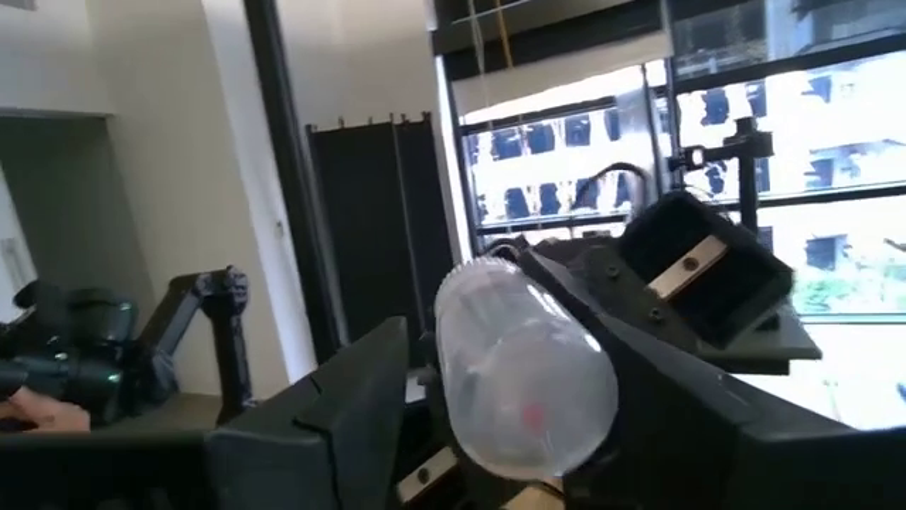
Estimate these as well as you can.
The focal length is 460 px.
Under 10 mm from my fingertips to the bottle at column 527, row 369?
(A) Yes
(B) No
B
